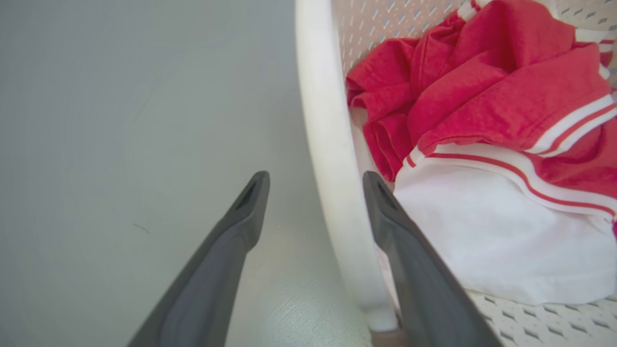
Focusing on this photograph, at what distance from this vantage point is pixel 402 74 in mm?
160

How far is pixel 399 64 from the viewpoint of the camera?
15.8 centimetres

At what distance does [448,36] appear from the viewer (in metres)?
0.149

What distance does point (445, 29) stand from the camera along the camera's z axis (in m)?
0.148

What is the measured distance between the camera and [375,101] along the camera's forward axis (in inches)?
6.21

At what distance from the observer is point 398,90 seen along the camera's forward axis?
0.159m
